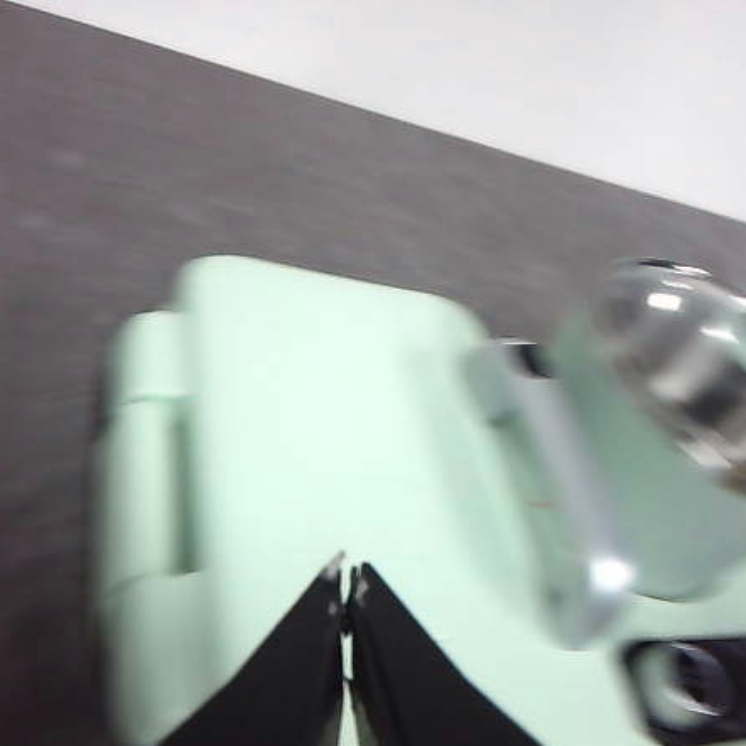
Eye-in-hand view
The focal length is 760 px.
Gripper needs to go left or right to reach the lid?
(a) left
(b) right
b

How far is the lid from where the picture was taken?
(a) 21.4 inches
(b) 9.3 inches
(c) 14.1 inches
c

